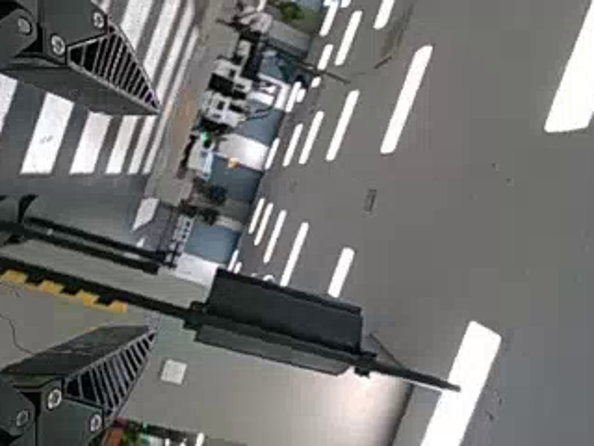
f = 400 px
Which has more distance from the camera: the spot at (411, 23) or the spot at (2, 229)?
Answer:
The spot at (411, 23)
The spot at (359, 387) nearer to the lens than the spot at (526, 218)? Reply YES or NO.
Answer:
NO
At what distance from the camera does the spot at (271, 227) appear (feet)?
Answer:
30.9 feet
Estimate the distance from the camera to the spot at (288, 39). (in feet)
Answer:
39.0 feet
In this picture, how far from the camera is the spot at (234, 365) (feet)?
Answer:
7.8 feet
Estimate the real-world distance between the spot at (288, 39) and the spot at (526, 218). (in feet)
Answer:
36.7 feet
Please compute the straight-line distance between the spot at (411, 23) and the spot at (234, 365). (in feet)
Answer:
15.1 feet
